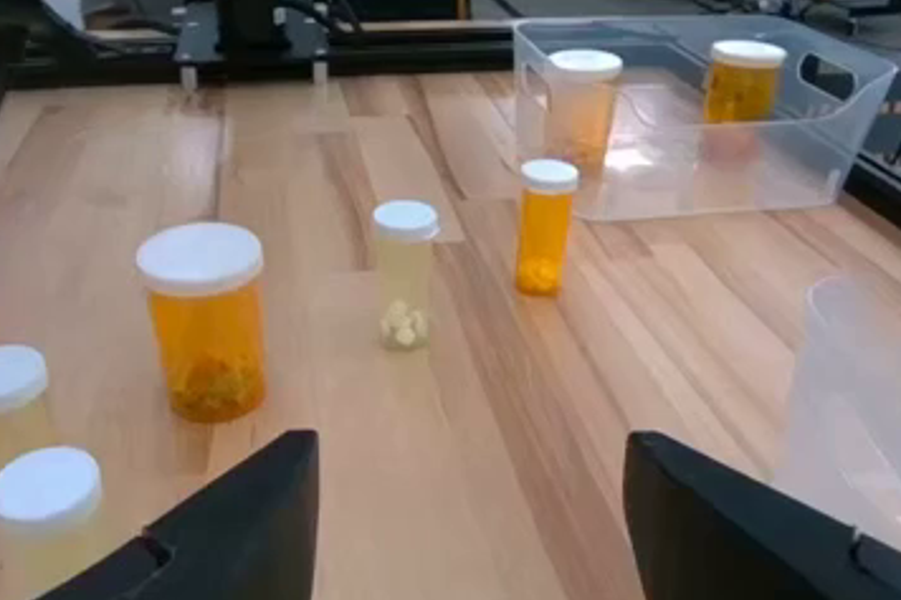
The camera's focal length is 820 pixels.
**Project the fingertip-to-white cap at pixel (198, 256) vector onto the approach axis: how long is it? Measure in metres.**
0.194

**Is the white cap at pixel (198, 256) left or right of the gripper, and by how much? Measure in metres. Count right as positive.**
-0.087

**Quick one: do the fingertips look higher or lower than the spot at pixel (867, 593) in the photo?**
higher

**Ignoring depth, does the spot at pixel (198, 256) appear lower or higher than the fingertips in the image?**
higher

